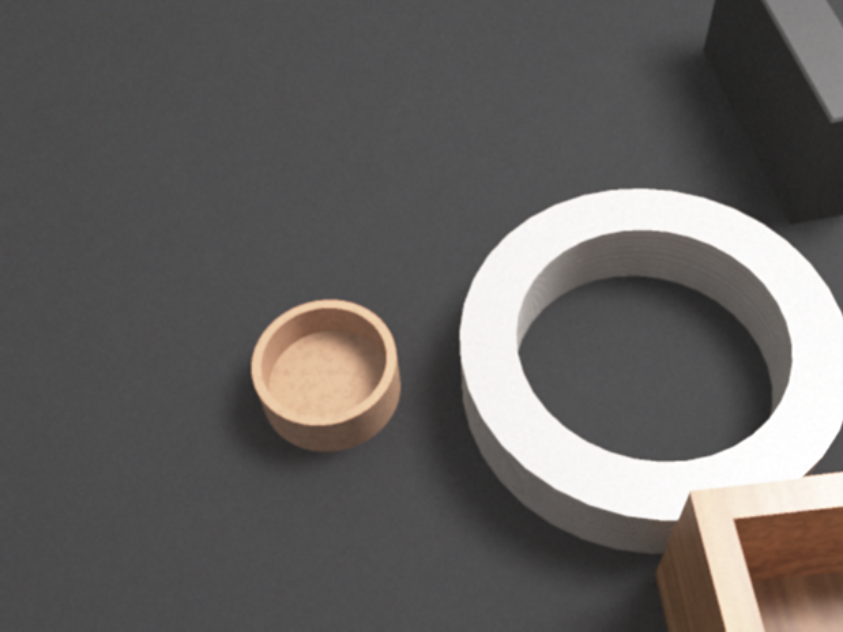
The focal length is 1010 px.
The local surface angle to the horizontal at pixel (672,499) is 0 degrees.
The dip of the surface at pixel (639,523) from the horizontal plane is 89 degrees.
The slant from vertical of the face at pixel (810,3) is 90 degrees.
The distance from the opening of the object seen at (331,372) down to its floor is 13 mm.
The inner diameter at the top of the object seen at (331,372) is 36 mm.
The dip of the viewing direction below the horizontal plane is 57 degrees.
